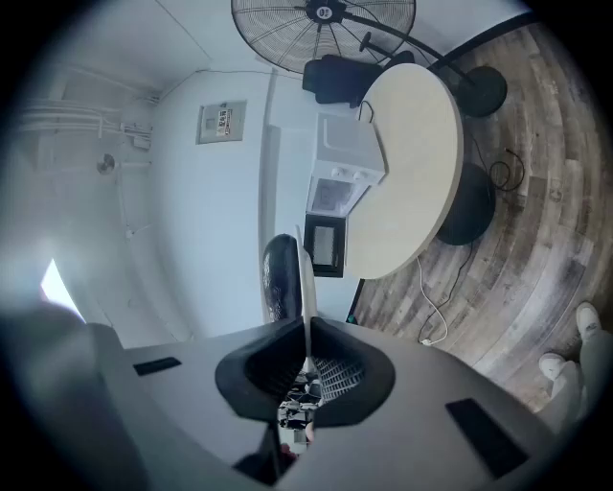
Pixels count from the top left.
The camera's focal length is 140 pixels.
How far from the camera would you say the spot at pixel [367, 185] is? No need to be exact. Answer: 55 centimeters
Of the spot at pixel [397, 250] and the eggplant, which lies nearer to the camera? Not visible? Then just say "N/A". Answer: The eggplant
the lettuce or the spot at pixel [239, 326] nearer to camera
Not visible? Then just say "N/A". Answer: N/A
